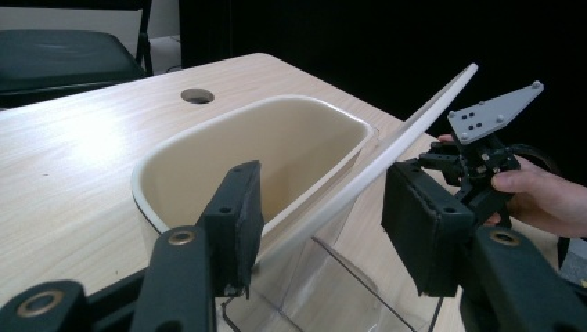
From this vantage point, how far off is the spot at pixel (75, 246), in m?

About 0.245 metres from the camera.

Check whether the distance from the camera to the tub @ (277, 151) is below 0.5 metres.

Yes

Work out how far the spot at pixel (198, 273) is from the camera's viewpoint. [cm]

It's roughly 5.6 centimetres from the lens.

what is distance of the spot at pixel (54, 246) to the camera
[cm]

The depth is 24.1 centimetres.

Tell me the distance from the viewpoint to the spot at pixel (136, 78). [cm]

Looks like 97.3 centimetres.

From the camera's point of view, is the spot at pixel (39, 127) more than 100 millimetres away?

Yes

